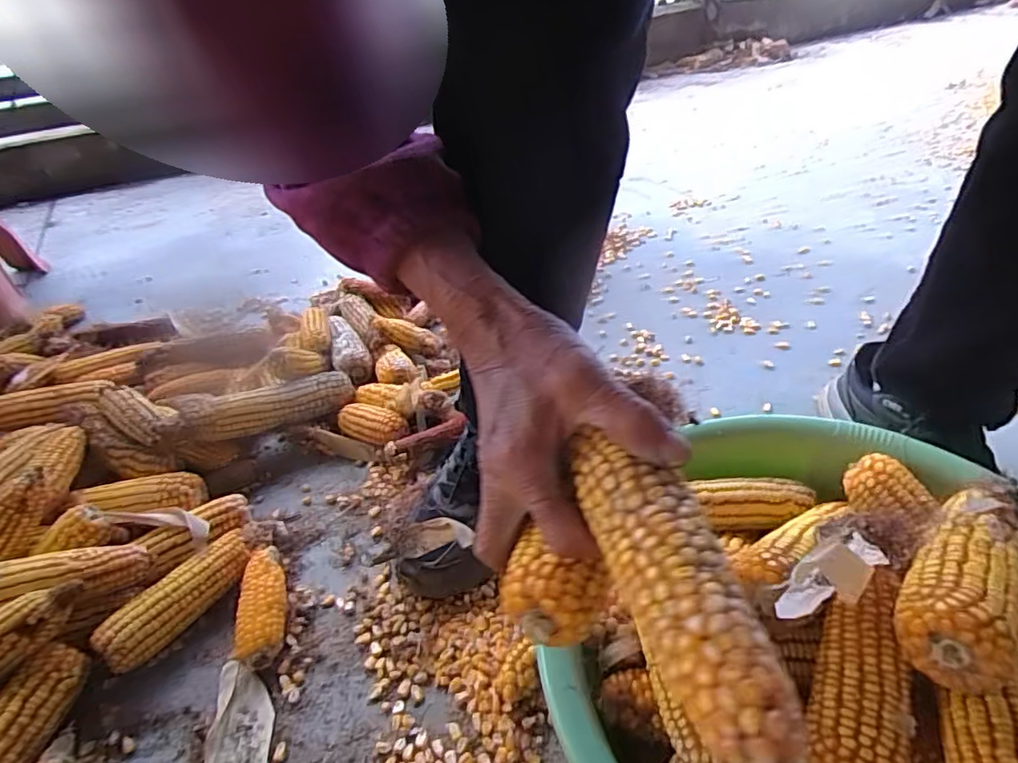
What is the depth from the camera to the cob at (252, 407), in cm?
68.0
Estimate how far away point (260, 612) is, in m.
0.494
